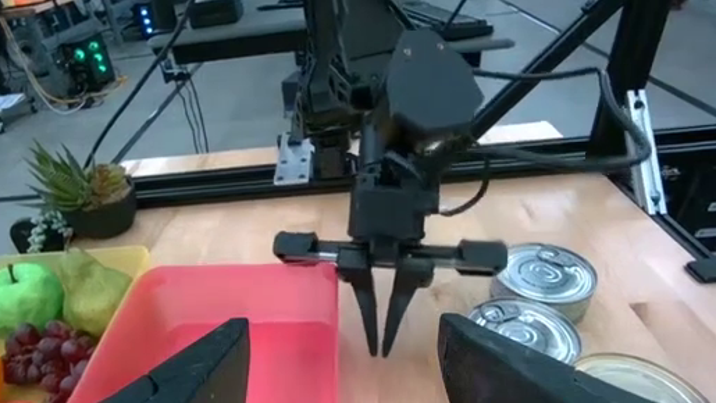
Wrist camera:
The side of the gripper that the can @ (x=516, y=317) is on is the right.
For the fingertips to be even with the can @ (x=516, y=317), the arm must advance 228 millimetres.
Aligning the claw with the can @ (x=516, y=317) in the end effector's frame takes 165 millimetres to the right and 119 millimetres down.
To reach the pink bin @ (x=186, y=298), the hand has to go left.
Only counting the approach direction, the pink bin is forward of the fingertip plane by 301 millimetres.
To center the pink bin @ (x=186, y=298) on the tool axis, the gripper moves 121 millimetres to the left and 137 millimetres down.
